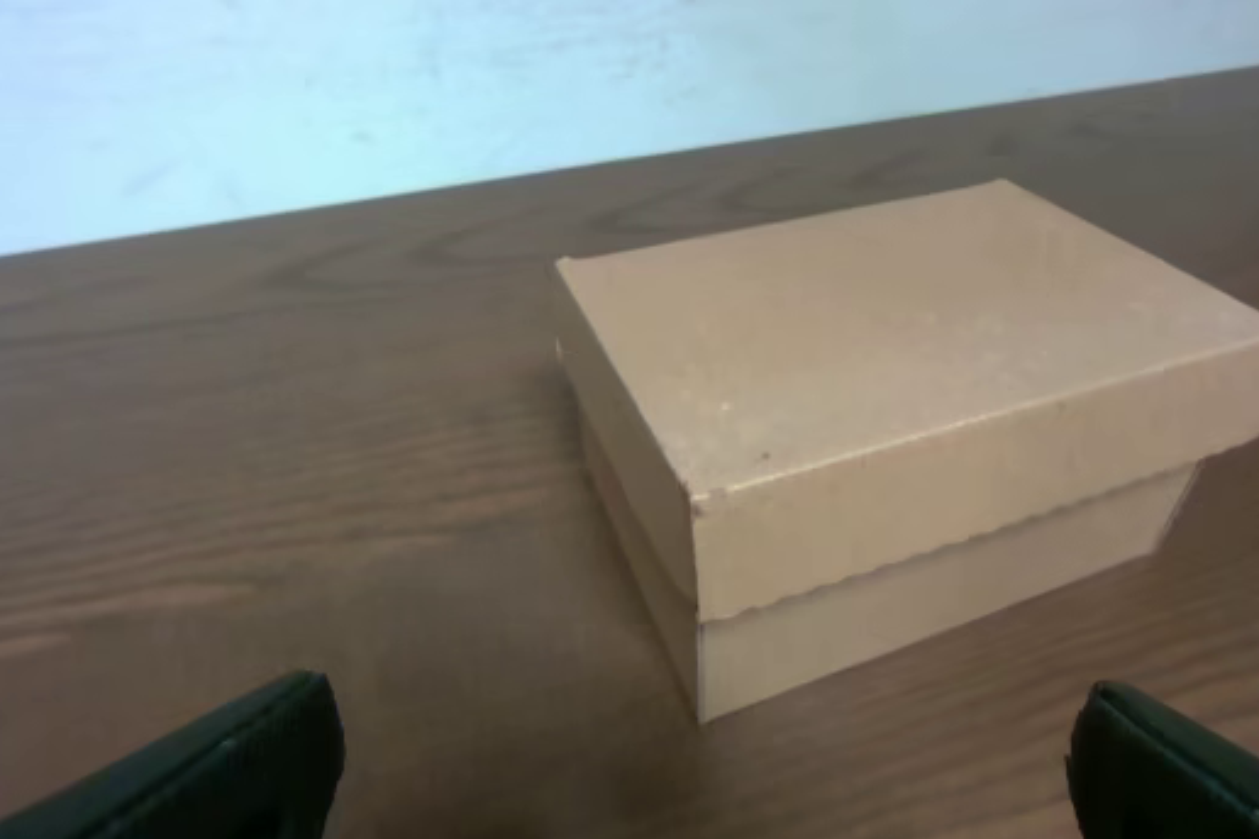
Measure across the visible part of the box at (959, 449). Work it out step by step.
Actual span ≈ 15.7 cm
Endpoints: (868, 208), (1016, 598)
Span in pixels = √((1016 - 868)² + (598 - 208)²) = 417 px
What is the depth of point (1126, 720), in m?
0.08
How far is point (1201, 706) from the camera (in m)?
0.26
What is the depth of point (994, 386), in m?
0.22
